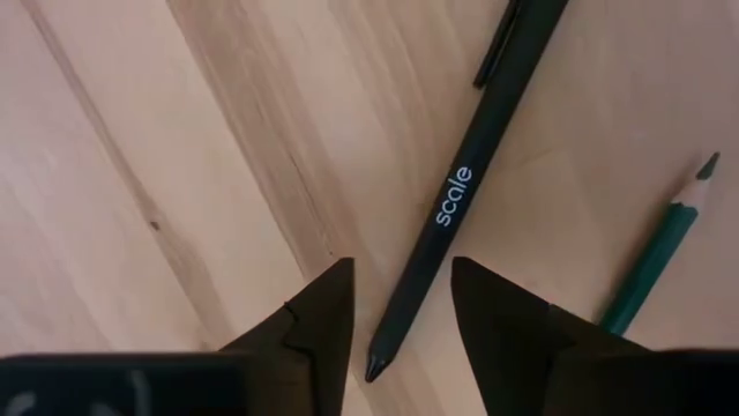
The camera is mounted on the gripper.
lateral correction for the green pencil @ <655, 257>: right
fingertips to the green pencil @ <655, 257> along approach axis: 13 millimetres
